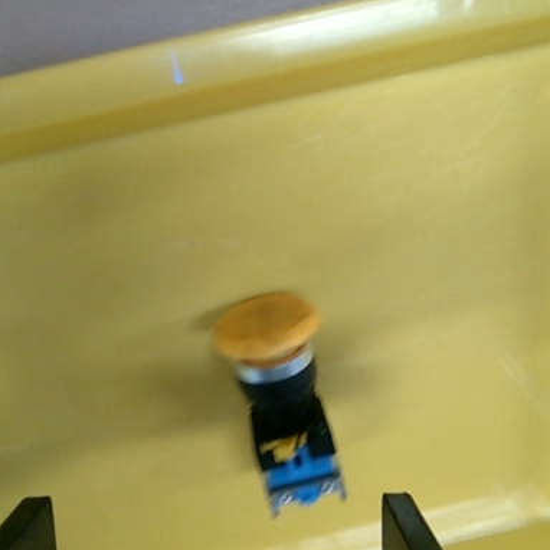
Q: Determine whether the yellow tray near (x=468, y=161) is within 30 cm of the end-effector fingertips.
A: Yep
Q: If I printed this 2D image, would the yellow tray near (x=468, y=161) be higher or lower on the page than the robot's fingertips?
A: Higher
